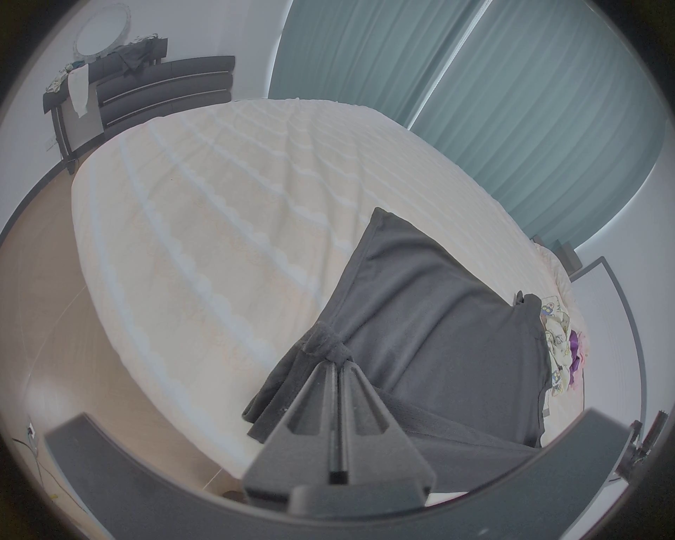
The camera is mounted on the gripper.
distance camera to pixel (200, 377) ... 4.4 in
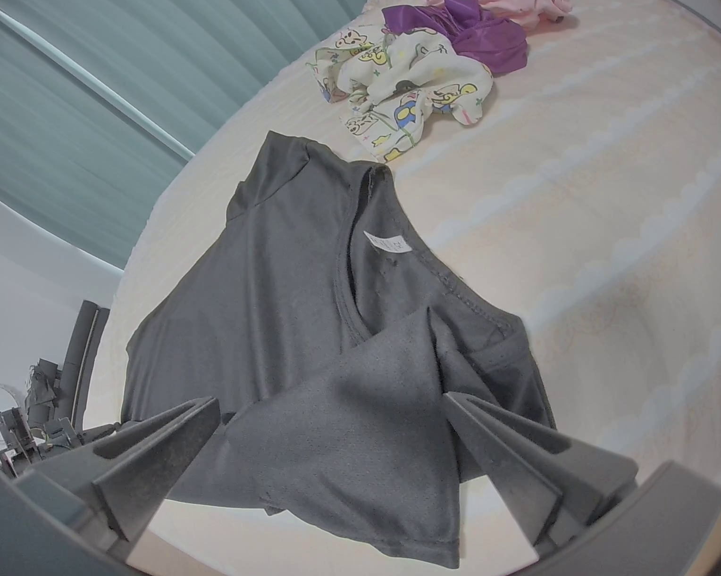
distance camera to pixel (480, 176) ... 6.6 in
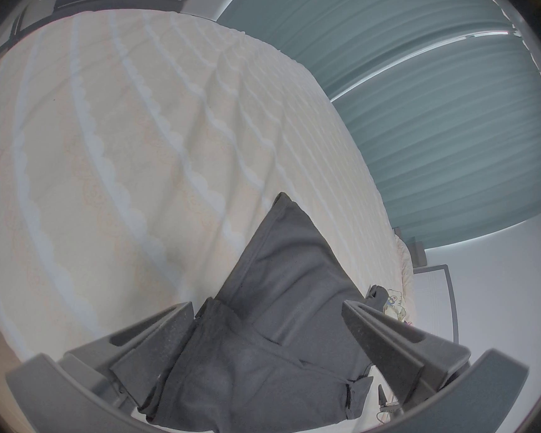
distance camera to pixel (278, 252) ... 8.2 in
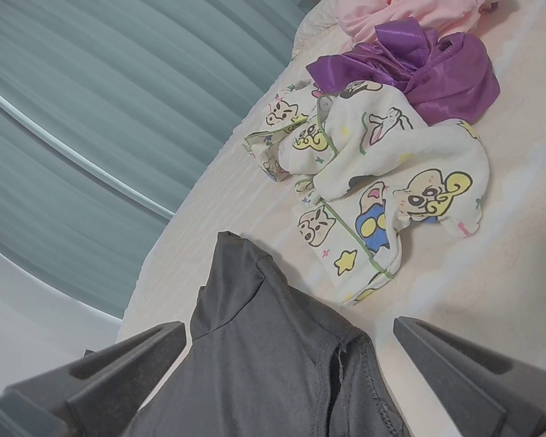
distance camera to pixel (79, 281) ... 68.2 in
